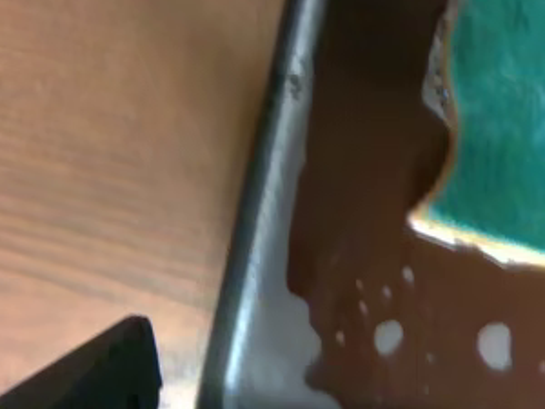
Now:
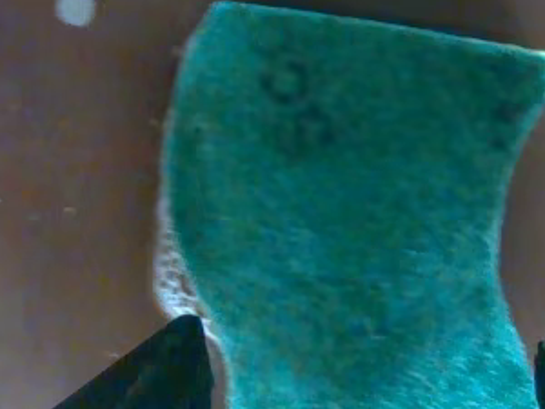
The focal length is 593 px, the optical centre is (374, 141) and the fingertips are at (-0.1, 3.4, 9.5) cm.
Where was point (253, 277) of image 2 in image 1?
[485, 78]
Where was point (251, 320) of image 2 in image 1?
[480, 98]
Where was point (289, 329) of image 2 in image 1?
[498, 102]
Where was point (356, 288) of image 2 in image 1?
[528, 87]
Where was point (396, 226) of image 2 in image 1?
out of view
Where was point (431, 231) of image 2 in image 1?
out of view
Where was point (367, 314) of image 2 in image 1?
[532, 99]
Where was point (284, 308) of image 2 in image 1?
[497, 92]
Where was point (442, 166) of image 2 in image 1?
out of view
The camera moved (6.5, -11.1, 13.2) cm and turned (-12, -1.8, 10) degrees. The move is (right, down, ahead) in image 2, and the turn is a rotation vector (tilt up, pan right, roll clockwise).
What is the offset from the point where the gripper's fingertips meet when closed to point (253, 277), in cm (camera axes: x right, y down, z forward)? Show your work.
In image 1: (485, 78)
Lens distortion: small
With the camera's turn undone = (485, 78) rotated by (12, 1.8, -10) degrees = (486, -74)
Parallax in y = -74 - 277 = -351 px
Pixels from centre = -74 - 141 = -215 px
Depth = (focal length * move down - pixels from centre * move ahead) / parallax = (593 * (-11.1) - (-215) * 13.2) / (-351) = (-6582.3 - (-2838)) / (-351) = -3744.3 / (-351) = 10.7 cm
Right of the camera = (x - centre x) * depth / focal length = (253 - 374) * 10.7 / 593 = -2.2 cm
Down from the camera = (y - centre y) * depth / focal length = (277 - 141) * 10.7 / 593 = 2.5 cm
From the fingertips = (right, down, depth) - fingertips = (-2.2, 2.5, 10.7) - (-0.1, 3.4, 9.5) = (-2.1, -0.9, 1.2) cm
Between the fingers? maybe
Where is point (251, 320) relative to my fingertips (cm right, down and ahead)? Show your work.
In image 1: (480, 98)
Lens distortion: small
With the camera's turn undone = (480, 98) rotated by (12, 1.8, -10) degrees = (483, -51)
Parallax in y = -51 - 320 = -371 px
Pixels from centre = -51 - 141 = -192 px
Depth = (focal length * move down - pixels from centre * move ahead) / parallax = (593 * (-11.1) - (-192) * 13.2) / (-371) = (-6582.3 - (-2534.4)) / (-371) = -4047.9 / (-371) = 10.9 cm
Right of the camera = (x - centre x) * depth / focal length = (251 - 374) * 10.9 / 593 = -2.3 cm
Down from the camera = (y - centre y) * depth / focal length = (320 - 141) * 10.9 / 593 = 3.3 cm
From the fingertips = (right, down, depth) - fingertips = (-2.3, 3.3, 10.9) - (-0.1, 3.4, 9.5) = (-2.2, -0.1, 1.4) cm
Between the fingers? maybe
